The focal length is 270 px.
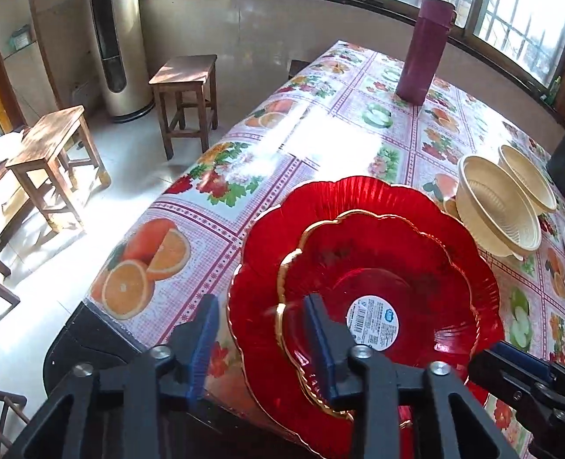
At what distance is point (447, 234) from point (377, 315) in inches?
3.24

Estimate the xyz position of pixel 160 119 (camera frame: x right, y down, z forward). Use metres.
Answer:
(-0.571, -0.526, 1.109)

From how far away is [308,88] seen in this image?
36.4cm

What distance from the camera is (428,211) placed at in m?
0.184

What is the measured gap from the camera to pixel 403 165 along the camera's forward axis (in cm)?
29.1

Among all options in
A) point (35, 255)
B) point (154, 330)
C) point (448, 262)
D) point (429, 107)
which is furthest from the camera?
point (35, 255)

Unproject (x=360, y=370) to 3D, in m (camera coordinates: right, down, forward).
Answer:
(0.025, 0.043, 0.072)

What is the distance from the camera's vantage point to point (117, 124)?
57.47 inches

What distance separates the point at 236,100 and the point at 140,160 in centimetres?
73.6

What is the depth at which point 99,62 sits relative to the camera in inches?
44.04

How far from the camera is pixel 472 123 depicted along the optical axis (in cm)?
43.5

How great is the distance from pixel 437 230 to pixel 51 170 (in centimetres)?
106.6

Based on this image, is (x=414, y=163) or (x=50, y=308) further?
(x=50, y=308)

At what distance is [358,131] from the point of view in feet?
1.039

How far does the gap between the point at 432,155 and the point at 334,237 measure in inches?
9.65

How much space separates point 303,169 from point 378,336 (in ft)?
0.544

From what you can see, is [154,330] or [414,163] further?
[414,163]

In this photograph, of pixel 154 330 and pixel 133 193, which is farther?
pixel 133 193

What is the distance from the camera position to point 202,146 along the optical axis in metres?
1.270

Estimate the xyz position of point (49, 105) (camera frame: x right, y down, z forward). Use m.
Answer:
(-1.406, -0.778, 1.043)

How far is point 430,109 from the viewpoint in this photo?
41.9 cm

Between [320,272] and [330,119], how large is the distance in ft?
0.736

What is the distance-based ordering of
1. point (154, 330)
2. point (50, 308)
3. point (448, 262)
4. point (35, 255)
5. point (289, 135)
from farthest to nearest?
point (35, 255) > point (50, 308) > point (289, 135) > point (448, 262) > point (154, 330)
